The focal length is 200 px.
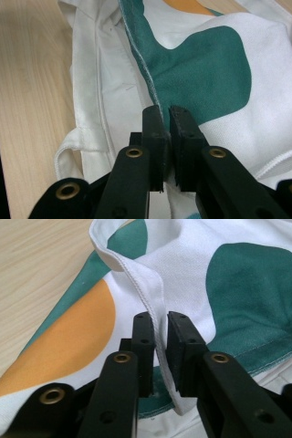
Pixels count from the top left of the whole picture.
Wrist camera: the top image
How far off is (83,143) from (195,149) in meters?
0.124

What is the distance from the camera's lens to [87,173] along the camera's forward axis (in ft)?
0.535

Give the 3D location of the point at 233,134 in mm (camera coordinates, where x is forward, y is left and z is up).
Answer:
(121, -54, -15)

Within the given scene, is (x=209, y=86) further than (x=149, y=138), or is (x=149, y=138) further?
(x=209, y=86)

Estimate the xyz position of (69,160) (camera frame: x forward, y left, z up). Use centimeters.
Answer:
(16.7, 6.5, -4.3)

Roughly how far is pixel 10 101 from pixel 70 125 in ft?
0.237

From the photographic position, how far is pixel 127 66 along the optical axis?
23.3cm

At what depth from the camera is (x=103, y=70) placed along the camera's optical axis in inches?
9.12

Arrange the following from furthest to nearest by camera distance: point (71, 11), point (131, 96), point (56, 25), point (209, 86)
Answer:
point (56, 25), point (71, 11), point (131, 96), point (209, 86)

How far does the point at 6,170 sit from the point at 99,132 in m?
0.092

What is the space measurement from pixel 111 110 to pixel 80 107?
0.101 feet

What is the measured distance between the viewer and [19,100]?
21.9 cm

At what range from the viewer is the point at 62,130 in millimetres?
208

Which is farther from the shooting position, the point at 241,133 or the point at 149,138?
the point at 241,133

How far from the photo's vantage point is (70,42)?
27.0 centimetres

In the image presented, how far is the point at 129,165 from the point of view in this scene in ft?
0.210

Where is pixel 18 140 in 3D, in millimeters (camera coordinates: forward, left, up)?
(197, 127, -31)

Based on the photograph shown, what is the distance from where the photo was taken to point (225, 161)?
0.066 m

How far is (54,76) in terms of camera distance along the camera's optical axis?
0.240 m

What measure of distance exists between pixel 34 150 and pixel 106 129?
2.89 inches

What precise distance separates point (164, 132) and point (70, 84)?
0.187 metres

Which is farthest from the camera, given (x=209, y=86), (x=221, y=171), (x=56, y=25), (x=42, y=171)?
(x=56, y=25)

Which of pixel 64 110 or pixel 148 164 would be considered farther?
pixel 64 110
